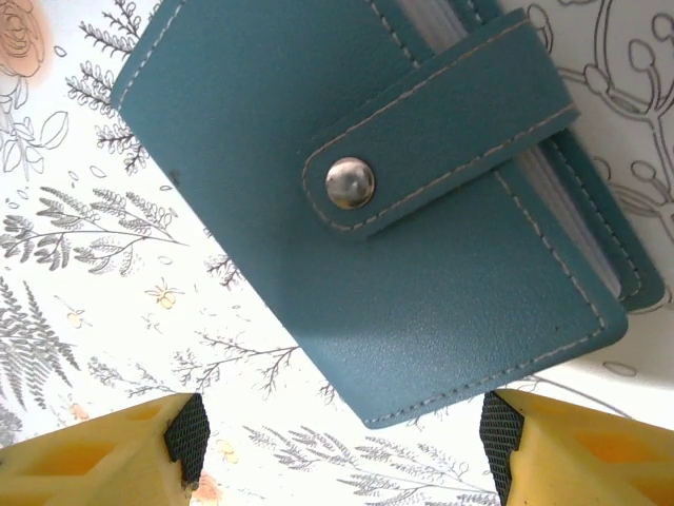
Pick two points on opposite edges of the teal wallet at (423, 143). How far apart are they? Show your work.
Actual size ≈ 7.6 cm
Edges: (248, 280), (544, 50)
Size in pixels = √((544 - 248)² + (280 - 50)²) = 375 px
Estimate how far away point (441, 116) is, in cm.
6.9
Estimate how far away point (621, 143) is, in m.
0.079
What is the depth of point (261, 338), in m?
0.140
